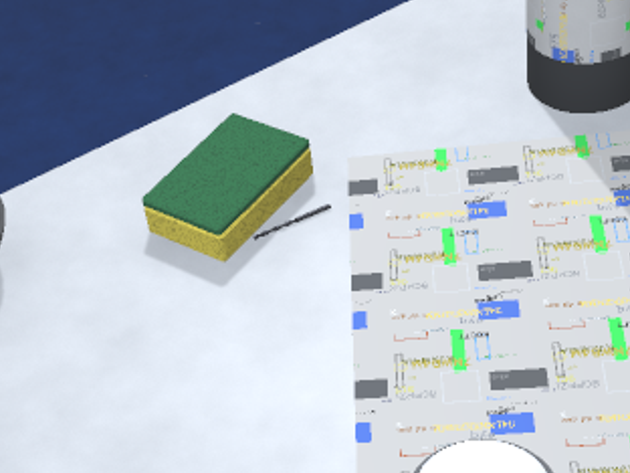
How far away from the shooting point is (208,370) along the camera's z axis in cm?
94.5

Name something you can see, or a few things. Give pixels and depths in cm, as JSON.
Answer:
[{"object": "sponge", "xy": [229, 186], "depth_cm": 102.1}]

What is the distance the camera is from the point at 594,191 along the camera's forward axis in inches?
40.36

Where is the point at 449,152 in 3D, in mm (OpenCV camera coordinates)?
(86, -54, 1067)

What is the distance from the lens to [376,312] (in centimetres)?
96.7

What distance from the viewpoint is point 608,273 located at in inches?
38.22

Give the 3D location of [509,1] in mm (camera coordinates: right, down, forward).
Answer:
(136, -166, 1183)

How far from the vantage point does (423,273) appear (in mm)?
987

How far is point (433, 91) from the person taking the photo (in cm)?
111.6

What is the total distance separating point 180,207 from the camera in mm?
1012

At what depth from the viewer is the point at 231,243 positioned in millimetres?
1009
